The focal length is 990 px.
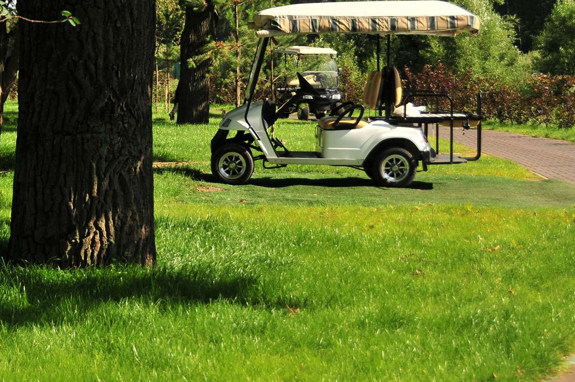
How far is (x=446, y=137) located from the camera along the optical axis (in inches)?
975

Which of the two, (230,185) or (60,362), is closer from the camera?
(60,362)

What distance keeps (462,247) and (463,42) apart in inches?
1476

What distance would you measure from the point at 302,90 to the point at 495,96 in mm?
19446

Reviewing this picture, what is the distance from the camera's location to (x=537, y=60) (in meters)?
53.0

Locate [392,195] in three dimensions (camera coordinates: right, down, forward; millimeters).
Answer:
(1377, 53, 13072)

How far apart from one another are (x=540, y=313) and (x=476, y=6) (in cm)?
4442

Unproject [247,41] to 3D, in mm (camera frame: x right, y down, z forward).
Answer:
(-1018, -3814, 25121)

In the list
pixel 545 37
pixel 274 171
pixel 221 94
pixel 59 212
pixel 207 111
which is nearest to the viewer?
pixel 59 212

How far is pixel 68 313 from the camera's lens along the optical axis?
234 inches

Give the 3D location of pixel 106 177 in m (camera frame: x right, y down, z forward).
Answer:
(-1.30, -0.10, 7.09)

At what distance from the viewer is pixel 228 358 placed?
5.32m

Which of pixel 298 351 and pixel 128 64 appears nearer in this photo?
pixel 298 351

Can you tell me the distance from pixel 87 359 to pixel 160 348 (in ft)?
1.37

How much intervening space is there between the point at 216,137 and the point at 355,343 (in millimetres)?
8626

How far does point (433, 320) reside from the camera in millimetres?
6291

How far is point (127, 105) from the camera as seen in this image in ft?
23.5

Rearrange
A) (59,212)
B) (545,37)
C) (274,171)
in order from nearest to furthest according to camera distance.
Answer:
(59,212) < (274,171) < (545,37)

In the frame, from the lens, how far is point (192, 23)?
89.8 feet

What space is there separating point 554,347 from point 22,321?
124 inches

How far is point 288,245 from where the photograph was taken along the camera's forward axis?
8687mm

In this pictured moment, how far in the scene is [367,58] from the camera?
4779 cm
